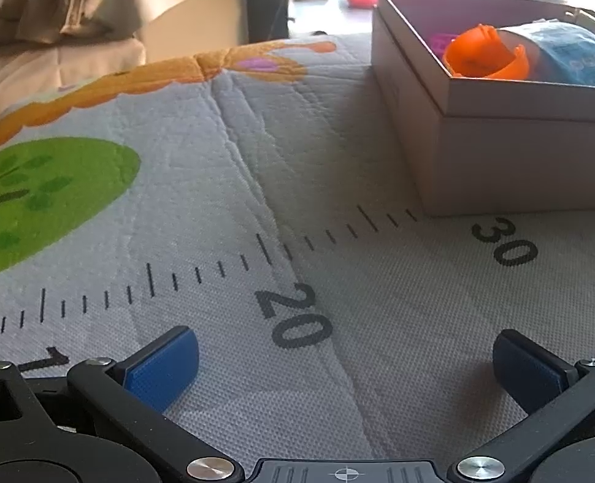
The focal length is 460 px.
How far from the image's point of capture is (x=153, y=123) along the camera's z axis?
285mm

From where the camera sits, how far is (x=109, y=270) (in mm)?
187

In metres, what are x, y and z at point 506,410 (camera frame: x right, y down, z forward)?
(0.066, 0.056, 0.130)

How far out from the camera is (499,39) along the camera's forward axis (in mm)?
223

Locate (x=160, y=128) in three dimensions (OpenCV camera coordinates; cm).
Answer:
(-8.9, -7.1, 28.0)

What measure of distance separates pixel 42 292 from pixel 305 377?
0.121 m

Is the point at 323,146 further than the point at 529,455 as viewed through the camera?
Yes

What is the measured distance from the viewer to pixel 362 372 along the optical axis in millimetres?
147

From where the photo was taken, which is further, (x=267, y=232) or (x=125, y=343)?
(x=267, y=232)

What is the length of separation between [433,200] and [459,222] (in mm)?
17

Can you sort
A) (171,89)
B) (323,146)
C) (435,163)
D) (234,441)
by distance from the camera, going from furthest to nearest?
(171,89) → (323,146) → (435,163) → (234,441)

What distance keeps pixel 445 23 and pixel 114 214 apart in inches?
10.81

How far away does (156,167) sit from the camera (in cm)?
24.6

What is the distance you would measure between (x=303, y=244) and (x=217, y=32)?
0.772m

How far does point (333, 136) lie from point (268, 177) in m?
0.053

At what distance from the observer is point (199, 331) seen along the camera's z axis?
16.2 cm

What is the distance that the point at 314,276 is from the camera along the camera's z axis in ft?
0.592

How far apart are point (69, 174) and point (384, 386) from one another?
0.213m

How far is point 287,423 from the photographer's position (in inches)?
5.31

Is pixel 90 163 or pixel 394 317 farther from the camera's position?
pixel 90 163

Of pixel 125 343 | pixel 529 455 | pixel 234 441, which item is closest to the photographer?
pixel 529 455

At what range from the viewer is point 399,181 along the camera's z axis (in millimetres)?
225

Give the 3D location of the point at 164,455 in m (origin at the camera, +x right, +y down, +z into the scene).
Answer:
(-0.022, 0.034, 0.066)
